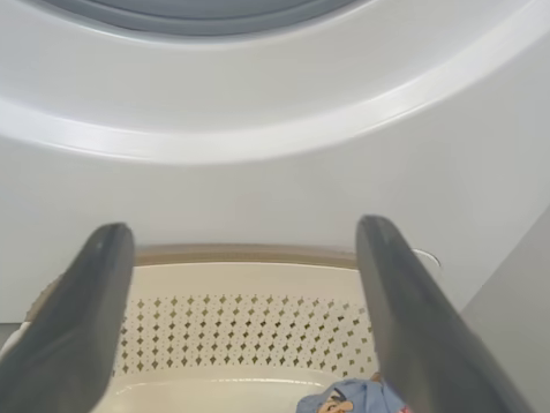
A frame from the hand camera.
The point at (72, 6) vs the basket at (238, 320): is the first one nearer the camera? yes
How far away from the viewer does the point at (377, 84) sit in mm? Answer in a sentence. The range from the camera to the point at (377, 84) is 346 mm.
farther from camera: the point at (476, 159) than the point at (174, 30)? yes
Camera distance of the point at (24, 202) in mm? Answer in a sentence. The distance from the camera to the point at (24, 202) comes out to 358 mm.
